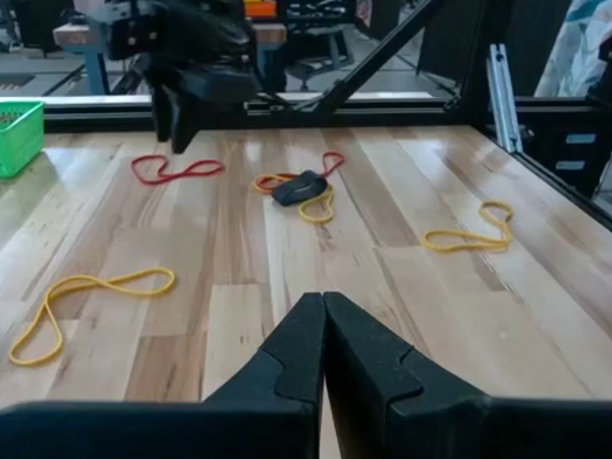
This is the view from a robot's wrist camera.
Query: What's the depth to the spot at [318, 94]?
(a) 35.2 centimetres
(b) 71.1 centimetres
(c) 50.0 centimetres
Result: b
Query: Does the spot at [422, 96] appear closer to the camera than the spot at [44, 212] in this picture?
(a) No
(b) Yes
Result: a
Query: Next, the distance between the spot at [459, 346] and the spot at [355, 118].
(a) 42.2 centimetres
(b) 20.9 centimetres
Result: a
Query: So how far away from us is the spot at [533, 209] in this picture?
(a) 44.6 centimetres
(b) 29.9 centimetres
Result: a
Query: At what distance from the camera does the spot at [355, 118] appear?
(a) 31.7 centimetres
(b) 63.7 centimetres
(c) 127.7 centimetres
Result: b
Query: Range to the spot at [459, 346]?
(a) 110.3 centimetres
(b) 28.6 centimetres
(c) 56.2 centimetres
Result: b
